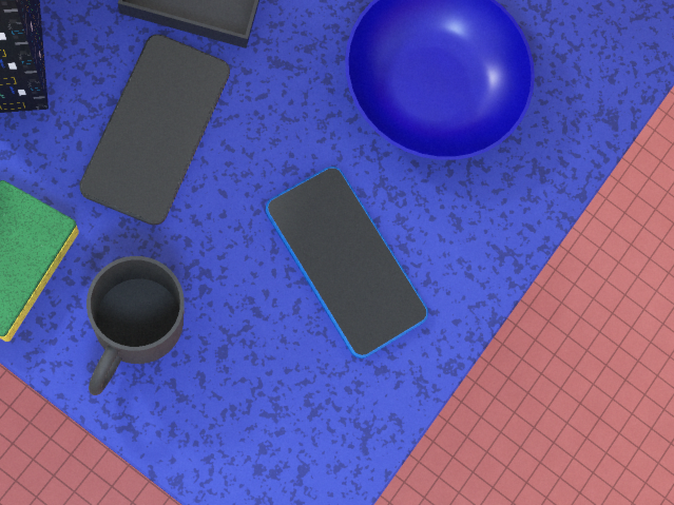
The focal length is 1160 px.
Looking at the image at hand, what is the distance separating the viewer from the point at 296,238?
3.185ft

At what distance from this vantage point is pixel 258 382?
0.948 m

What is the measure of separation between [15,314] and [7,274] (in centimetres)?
3.3

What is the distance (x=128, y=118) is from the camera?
3.198 feet

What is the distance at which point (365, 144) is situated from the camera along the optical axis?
1.006m

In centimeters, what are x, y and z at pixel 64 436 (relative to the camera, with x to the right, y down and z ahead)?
(-40.2, 27.2, 170.6)

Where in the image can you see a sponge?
(3, 260)

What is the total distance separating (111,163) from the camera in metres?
0.964

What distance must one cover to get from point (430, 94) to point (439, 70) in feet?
0.081

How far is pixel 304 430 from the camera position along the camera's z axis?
94.4 cm

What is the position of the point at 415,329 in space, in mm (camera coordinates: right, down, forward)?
(66, 65, 975)

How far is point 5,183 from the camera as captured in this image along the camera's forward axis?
924mm

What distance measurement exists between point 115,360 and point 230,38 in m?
0.295

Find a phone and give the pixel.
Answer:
[155, 130]

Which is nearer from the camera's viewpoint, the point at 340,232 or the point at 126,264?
the point at 126,264

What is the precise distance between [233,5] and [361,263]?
25.5 cm

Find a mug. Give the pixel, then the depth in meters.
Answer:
(133, 314), 0.942 meters

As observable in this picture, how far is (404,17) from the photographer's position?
102.1 centimetres

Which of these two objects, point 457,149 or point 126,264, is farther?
point 457,149
